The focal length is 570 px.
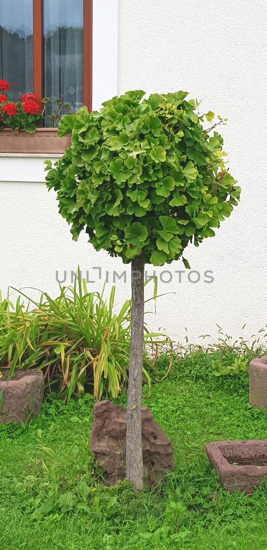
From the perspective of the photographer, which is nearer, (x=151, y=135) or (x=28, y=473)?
(x=151, y=135)

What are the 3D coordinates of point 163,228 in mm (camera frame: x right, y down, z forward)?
(133, -203, 2521)

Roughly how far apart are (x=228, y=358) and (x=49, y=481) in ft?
7.22

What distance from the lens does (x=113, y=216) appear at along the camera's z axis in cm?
257

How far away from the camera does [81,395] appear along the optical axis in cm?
412

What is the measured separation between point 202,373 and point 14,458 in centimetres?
181

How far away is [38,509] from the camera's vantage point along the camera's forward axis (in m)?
2.71

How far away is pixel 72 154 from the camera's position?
2646 millimetres

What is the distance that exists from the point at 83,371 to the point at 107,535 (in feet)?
5.49

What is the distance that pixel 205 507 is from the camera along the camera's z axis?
9.05 feet

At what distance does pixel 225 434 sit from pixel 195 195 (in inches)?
70.2

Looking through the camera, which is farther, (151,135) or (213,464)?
(213,464)

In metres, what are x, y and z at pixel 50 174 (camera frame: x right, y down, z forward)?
(-0.41, -0.49, 2.81)

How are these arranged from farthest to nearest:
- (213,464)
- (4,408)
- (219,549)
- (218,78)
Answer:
(218,78) > (4,408) > (213,464) > (219,549)

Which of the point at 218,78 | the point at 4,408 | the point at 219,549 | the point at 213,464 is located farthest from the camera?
the point at 218,78

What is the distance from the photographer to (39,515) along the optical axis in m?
2.67

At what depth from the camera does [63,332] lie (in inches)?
171

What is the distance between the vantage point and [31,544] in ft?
8.16

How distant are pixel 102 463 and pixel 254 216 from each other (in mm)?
2728

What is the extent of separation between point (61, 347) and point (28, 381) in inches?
19.0

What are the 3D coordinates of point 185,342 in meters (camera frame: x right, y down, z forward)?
(0.46, 0.59, 5.03)

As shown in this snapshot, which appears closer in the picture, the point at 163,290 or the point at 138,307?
the point at 138,307

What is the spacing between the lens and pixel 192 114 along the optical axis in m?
2.57
